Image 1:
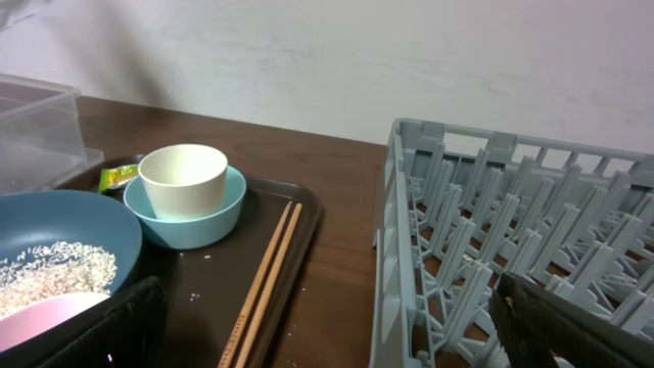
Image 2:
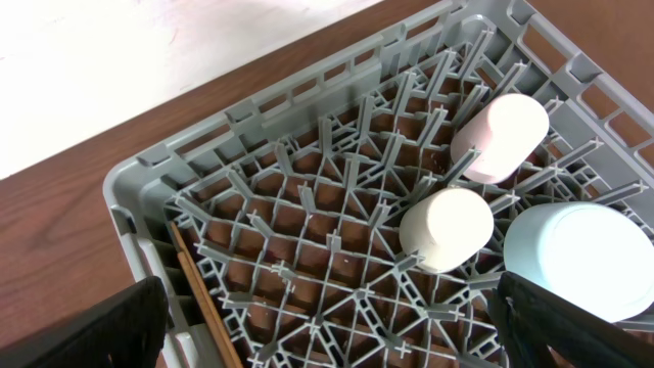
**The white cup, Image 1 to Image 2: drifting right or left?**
right

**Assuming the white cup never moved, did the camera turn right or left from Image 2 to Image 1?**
right

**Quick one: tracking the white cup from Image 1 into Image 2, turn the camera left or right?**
right

